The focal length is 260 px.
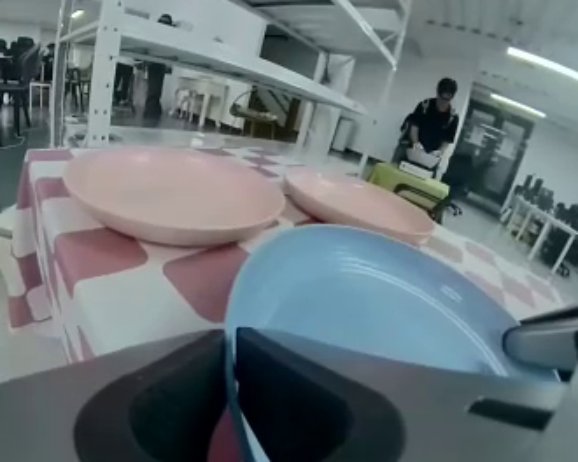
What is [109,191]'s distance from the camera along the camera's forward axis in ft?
0.774

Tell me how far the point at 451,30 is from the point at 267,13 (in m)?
3.896

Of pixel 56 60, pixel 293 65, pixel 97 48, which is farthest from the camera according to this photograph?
pixel 293 65

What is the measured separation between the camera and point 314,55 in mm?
4557

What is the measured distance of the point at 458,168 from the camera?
504.2 centimetres

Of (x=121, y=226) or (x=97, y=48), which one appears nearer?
(x=121, y=226)

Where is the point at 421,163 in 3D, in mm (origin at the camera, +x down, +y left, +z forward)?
(-586, -1219, 2326)

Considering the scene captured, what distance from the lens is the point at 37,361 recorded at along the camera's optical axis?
0.598m

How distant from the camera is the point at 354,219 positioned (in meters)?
0.317

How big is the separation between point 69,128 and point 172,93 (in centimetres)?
407.2

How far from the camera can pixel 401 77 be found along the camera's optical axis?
472.9 centimetres

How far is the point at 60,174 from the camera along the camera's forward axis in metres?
0.248

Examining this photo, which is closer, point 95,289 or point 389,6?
point 95,289

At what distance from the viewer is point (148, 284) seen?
0.164 m

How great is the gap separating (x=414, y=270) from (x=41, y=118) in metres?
3.661

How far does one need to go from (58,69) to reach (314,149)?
198.2cm

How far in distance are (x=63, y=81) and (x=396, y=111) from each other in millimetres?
5588

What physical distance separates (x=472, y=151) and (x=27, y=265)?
6.437m

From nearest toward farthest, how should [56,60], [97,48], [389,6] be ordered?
[97,48], [56,60], [389,6]

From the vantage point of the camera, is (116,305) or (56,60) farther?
(56,60)

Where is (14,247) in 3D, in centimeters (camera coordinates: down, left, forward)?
(4.4, 48.4, 31.8)

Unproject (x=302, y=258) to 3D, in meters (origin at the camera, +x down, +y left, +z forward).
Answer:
(0.018, -0.009, 0.182)

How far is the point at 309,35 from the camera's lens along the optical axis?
1.586 metres
